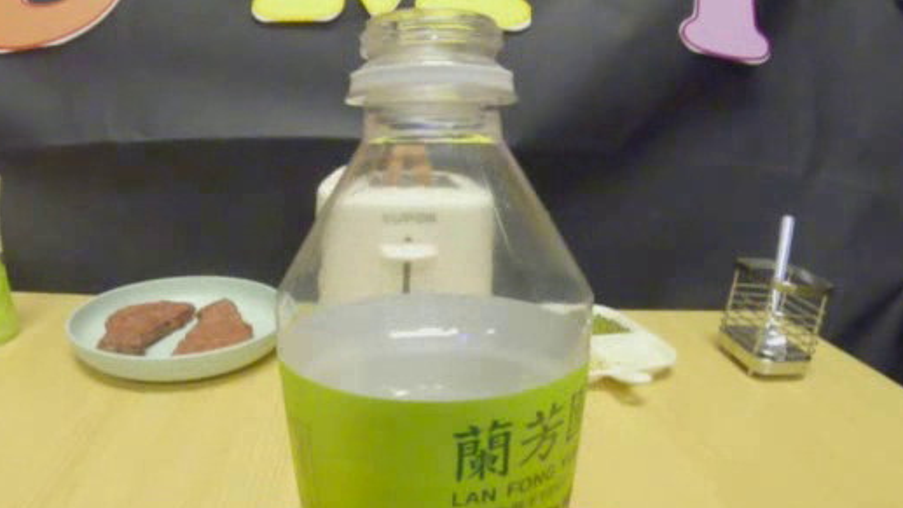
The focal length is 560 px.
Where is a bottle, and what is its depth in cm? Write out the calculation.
Location: (435, 302)
Edge pixels: (282, 371), (585, 371)
Size in pixels = 585 - 282 = 303 px
Actual size ~ 5.3 cm
Depth = focal length * actual size / size in pixels = 560 * 5.3 / 303 = 9.8 cm
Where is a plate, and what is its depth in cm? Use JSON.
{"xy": [156, 367], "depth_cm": 36.5}
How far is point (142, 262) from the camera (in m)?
0.60
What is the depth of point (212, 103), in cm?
56.0
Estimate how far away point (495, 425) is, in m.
0.09
